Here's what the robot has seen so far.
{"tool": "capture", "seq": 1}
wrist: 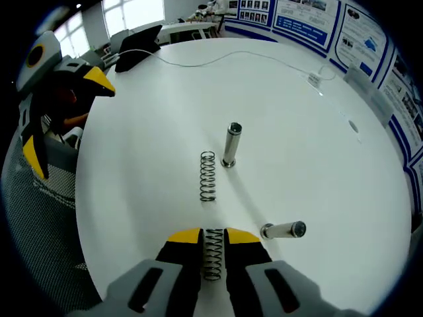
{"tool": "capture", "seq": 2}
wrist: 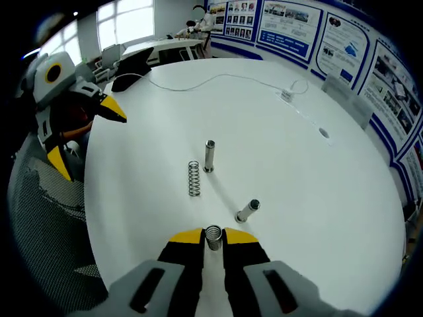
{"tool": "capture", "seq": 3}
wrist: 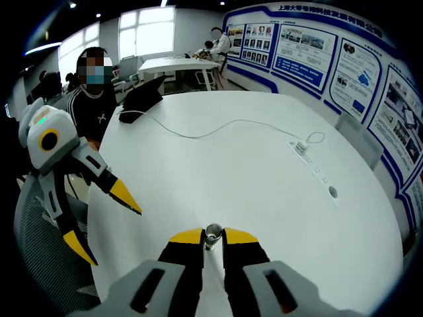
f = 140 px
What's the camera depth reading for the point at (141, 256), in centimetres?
about 16.5 centimeters

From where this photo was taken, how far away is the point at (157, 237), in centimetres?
about 19.3 centimeters

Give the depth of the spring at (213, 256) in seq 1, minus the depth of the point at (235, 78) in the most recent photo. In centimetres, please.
-324.1 centimeters

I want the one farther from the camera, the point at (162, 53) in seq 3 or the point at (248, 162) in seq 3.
the point at (162, 53) in seq 3

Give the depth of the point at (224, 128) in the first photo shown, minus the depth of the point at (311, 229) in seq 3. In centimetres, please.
-3.7 centimeters

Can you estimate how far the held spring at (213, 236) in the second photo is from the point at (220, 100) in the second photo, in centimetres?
about 31.8 centimeters

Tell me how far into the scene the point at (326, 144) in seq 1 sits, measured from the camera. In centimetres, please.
about 17.8 centimeters

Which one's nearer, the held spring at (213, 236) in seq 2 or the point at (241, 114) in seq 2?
the held spring at (213, 236) in seq 2

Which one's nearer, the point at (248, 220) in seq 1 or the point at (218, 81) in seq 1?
the point at (248, 220) in seq 1

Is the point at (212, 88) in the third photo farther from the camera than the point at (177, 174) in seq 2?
yep

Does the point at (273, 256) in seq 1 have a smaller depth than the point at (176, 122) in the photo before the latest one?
yep

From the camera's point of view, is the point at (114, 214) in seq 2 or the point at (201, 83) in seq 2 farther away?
the point at (201, 83) in seq 2

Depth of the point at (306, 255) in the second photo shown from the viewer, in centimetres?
about 14.2 centimeters

